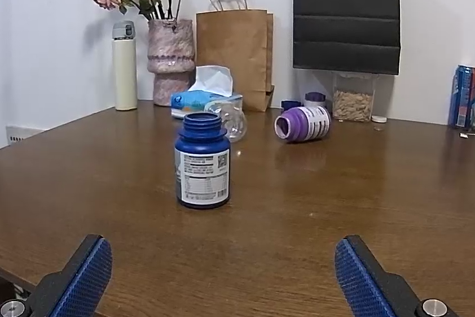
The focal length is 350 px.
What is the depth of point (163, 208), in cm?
38.2
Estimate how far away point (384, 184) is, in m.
0.445
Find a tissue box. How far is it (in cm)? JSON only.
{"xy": [183, 103], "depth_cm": 76.5}
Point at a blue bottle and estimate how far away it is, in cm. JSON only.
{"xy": [202, 146], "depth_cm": 36.7}
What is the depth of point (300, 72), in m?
0.907
